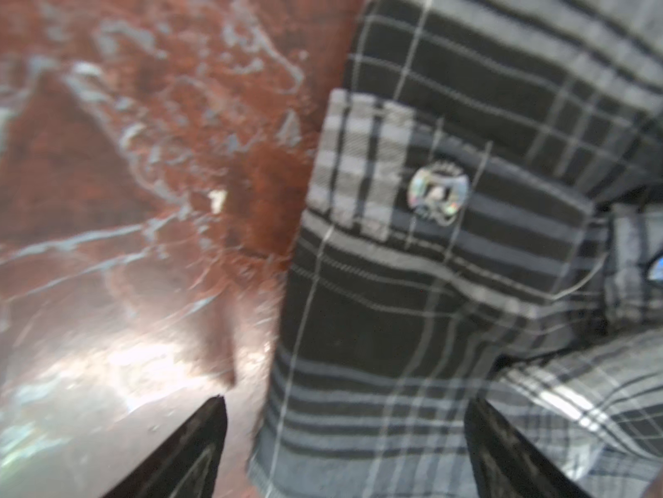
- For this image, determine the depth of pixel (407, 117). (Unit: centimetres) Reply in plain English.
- I'd estimate 6.1cm.
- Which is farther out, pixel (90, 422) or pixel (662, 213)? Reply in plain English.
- Pixel (90, 422), it's more distant.
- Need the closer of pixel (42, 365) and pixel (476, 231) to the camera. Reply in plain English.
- Closer: pixel (476, 231)
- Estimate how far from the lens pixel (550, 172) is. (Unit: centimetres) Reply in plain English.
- Pixel (550, 172) sits about 6.4cm away.
